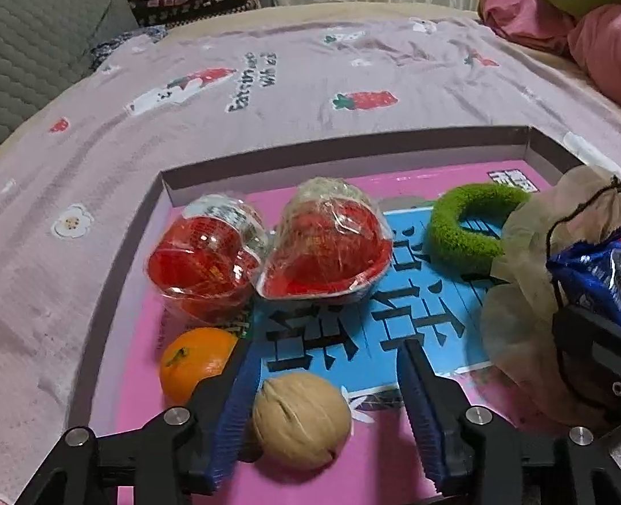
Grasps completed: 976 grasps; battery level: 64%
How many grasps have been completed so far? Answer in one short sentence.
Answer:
So far, 976 grasps have been completed.
Report the depth value at the shallow box tray seen at (120, 276). In centimetres, please.
Answer:
17.3 cm
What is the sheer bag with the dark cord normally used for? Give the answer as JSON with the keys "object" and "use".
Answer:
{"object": "sheer drawstring bag", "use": "holding small items or gifts"}
The lilac strawberry-print sheet seen at (280, 93) vs the walnut seen at (302, 419), which is nearer the lens?
Answer:
the walnut
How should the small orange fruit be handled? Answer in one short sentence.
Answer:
Grip it gently so that its skin isn't bruised or split.
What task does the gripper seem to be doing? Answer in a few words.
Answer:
Picking up a walnut
